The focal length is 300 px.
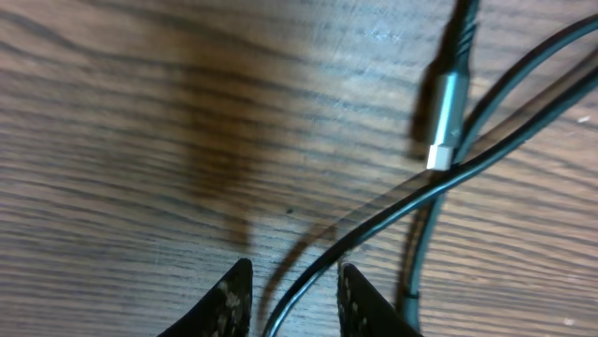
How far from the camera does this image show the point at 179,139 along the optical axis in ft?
0.303

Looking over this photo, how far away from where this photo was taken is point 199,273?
4.19 inches

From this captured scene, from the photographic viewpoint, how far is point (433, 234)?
4.32 inches

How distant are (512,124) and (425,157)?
0.031m

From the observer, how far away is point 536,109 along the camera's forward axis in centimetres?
9.9

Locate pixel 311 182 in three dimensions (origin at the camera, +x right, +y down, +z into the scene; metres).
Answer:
(0.004, 0.004, 0.100)

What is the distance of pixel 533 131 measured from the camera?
9.9 cm

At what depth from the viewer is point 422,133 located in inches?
3.86

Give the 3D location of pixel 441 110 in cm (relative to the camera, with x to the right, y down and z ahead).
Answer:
(4.2, -1.7, 9.1)

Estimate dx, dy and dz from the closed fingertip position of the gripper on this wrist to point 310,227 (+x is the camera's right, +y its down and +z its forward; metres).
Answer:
(0.005, -0.014, 0.009)

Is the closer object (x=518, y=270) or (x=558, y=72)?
(x=558, y=72)

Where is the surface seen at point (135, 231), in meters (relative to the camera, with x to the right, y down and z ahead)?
(-0.054, 0.021, 0.100)

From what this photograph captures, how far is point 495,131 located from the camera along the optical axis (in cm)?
10.0

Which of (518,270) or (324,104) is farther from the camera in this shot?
(518,270)

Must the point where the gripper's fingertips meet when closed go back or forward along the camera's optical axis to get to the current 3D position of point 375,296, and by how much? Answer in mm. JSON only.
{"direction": "back", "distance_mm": 26}

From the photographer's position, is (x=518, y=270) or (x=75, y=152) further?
(x=518, y=270)

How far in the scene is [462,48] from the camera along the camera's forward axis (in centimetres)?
8.9

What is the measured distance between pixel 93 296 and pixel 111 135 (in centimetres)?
5.9

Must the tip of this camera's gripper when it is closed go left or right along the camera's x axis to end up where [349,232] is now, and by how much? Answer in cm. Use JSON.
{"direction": "right", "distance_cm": 1.8}

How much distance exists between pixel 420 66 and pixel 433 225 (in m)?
0.054

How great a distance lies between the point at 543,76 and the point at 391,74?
5.1 cm

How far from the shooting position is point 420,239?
10.8 cm

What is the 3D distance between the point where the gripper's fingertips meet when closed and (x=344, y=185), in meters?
0.033

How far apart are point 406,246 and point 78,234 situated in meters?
0.113

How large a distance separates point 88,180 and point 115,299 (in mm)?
44
